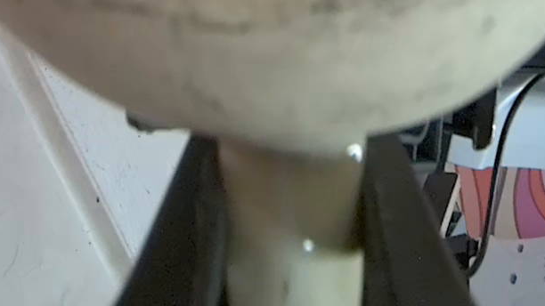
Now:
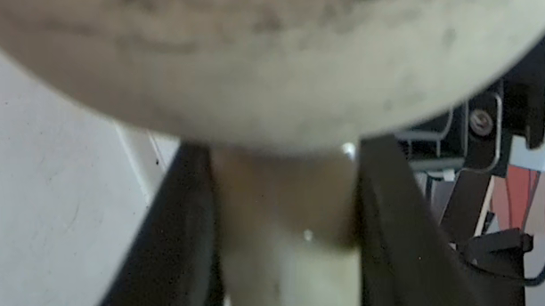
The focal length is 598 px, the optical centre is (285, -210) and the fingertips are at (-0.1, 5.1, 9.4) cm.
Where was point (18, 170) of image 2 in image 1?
out of view
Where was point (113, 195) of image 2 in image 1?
[55, 235]
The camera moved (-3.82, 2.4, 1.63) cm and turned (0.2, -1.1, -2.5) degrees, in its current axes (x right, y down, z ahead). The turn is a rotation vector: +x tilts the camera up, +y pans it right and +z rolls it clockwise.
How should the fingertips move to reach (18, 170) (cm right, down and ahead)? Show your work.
In image 1: out of view, so can't triangulate
Depth ≈ 25.7 cm
Right of the camera ≈ -11.6 cm
Down from the camera ≈ 15.3 cm
Offset = (right, down, depth) − fingertips = (-11.6, 15.3, 25.7) − (-0.1, 5.1, 9.4) = (-11.5, 10.2, 16.3) cm
If I closed now, would that point be between the fingertips? no
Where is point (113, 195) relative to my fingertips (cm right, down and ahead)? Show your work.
In image 1: (55, 235)
Lens distortion: small
With the camera's turn undone = (55, 235) rotated by (-0.2, 1.1, 2.5) degrees = (48, 225)
Shift in x = 48 − 113 = -65 px
Pixels from centre = 48 − 285 = -237 px
Depth = (focal length × move right − pixels from centre × move ahead) ÷ shift = (598 × (-3.82) − (-237) × 1.63) ÷ (-65) = (-2284.36 − (-386.31)) ÷ (-65) = -1898.05 ÷ (-65) = 29.2 cm
Right of the camera ≈ -8.4 cm
Down from the camera ≈ 18.6 cm
Offset = (right, down, depth) − fingertips = (-8.4, 18.6, 29.2) − (-0.1, 5.1, 9.4) = (-8.3, 13.5, 19.8) cm
If I closed now, would that point be between the fingertips? no
